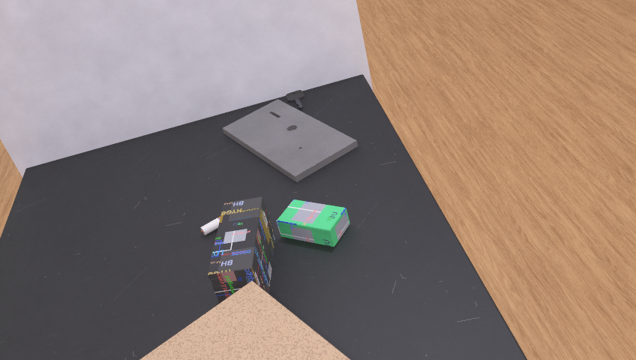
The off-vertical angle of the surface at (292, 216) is 90 degrees.
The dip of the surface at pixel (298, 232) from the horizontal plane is 90 degrees.
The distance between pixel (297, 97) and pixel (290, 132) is 10.9 centimetres.
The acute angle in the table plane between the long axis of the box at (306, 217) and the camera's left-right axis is 29 degrees.
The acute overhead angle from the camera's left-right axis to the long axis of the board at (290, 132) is 54 degrees.
